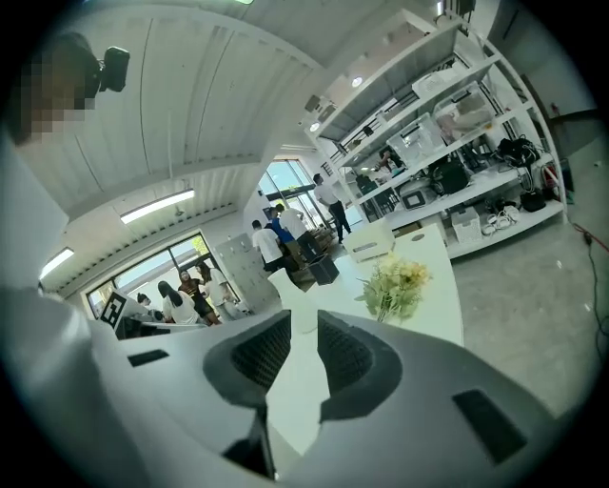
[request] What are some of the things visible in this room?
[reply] Gripper jaws, flowers, a white vase, a table, shelves, clear bins, people, windows, ceiling lights
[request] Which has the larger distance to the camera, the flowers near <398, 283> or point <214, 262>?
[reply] It's point <214, 262>.
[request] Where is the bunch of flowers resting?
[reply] On the white table
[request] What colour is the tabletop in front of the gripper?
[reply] The tabletop is white.
